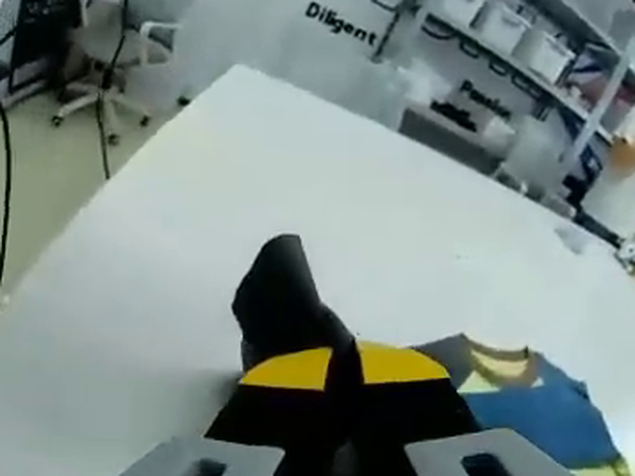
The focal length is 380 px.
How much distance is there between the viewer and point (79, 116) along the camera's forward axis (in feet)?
5.547

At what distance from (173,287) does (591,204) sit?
1.747 m

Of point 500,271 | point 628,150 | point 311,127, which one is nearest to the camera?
point 500,271

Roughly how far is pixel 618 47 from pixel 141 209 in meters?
2.966

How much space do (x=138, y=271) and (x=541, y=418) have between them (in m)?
0.423

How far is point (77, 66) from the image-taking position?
1.734 metres

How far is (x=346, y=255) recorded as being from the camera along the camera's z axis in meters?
0.449

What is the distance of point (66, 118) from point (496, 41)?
8.137ft

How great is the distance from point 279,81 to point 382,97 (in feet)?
1.135

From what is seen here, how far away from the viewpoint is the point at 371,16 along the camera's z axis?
223.4 cm

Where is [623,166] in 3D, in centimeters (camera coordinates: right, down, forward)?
(130.0, -24.6, 120.2)

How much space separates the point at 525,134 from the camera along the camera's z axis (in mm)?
2060

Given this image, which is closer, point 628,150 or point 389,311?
point 389,311

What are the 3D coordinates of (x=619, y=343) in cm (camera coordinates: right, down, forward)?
(60.7, 24.8, 57.3)

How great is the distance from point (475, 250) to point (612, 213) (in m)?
1.235

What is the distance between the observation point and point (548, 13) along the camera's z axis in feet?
6.825

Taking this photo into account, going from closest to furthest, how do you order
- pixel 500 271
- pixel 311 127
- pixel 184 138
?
pixel 184 138 → pixel 500 271 → pixel 311 127

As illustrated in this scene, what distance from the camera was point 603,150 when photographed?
2755 millimetres

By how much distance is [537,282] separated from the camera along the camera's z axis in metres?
0.630

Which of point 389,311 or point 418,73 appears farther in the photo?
point 418,73

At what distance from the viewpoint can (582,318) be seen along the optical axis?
0.590 meters

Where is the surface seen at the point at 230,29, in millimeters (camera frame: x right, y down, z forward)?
(-558, -1273, 2049)

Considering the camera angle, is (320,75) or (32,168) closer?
(320,75)
